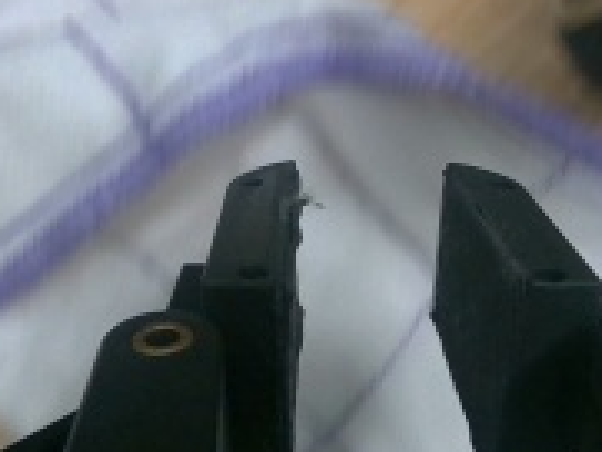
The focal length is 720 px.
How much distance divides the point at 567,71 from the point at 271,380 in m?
0.158

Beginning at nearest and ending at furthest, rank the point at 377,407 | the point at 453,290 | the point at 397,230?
the point at 453,290, the point at 377,407, the point at 397,230

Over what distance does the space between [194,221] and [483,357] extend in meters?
0.100

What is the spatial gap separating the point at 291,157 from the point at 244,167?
12 millimetres

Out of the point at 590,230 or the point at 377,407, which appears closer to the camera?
the point at 377,407

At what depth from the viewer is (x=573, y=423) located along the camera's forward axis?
78 mm

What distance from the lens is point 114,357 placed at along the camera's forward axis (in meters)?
0.069

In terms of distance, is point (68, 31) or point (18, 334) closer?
point (18, 334)

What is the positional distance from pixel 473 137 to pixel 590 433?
0.121m

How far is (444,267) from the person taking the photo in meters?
0.101

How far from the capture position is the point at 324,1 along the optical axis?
200mm

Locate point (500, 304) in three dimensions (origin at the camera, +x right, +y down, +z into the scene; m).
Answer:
(0.022, 0.009, 0.080)

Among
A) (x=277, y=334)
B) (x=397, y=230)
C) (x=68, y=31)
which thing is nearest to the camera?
(x=277, y=334)

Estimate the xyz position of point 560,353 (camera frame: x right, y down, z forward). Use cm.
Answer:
(2.7, 1.3, 7.6)

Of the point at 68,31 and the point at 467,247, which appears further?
the point at 68,31

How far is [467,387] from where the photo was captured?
91 millimetres

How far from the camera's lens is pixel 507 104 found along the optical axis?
0.634 ft

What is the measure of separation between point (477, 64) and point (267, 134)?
6.4cm

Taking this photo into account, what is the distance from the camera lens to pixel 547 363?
0.077 meters

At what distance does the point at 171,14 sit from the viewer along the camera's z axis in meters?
0.202

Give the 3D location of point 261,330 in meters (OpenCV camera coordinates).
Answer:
(-0.004, 0.011, 0.075)

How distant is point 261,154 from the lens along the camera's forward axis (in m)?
0.181

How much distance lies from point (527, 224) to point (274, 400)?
36mm
